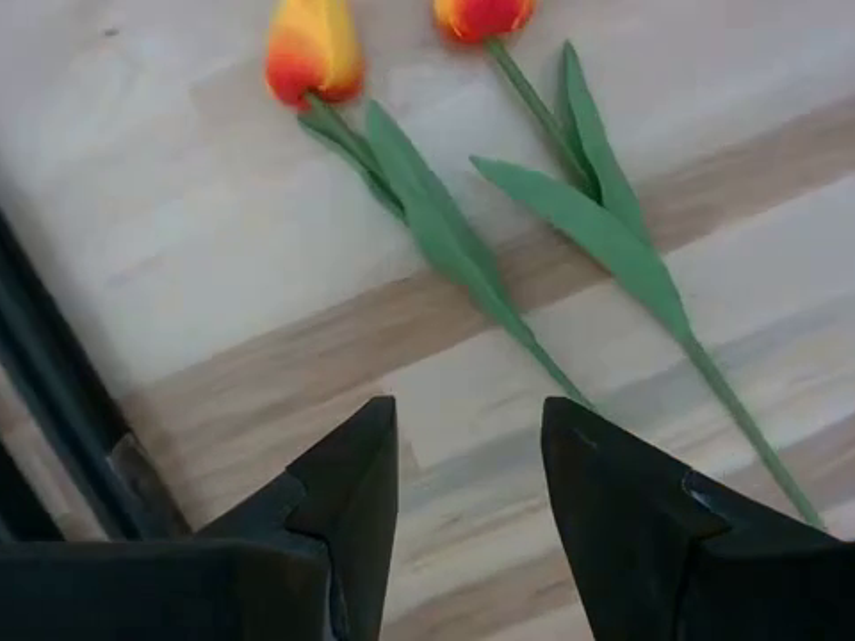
Of the two upright gridlines in a rule-of-thirds overlay, which one, left or right, is more distant from the leaf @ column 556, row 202?
Options: left | right
left

Does moving the leaf to the image centre require increasing its x-coordinate?
Options: no | yes
no

